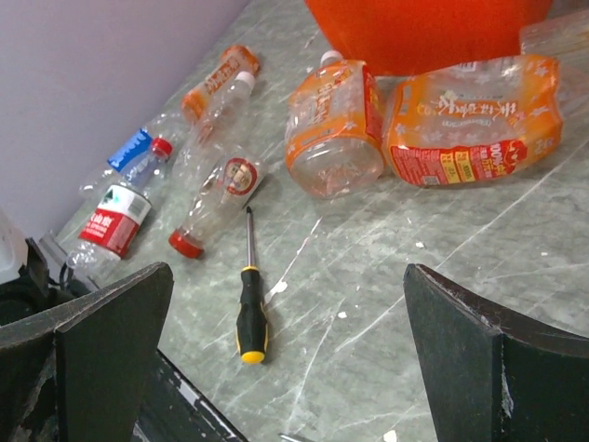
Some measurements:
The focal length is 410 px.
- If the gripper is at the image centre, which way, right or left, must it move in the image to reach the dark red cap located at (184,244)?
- Left.
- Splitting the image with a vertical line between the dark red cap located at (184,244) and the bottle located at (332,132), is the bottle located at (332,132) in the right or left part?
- Right.
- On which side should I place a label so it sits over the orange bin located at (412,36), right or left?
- Right.
